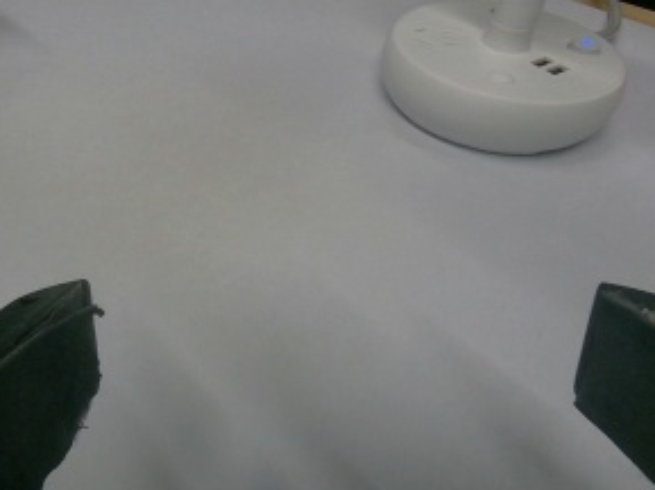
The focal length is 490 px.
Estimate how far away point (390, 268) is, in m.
0.184
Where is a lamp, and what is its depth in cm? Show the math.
Pixel: (504, 75)
Edge pixels: (384, 77), (624, 77)
Apparent span = 624 - 384 = 240 px
Real span ≈ 11.1 cm
Distance from the camera = focal length · real span / apparent span = 490 · 11.1 / 240 = 22.7 cm
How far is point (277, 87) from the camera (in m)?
0.267
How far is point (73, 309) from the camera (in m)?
0.080
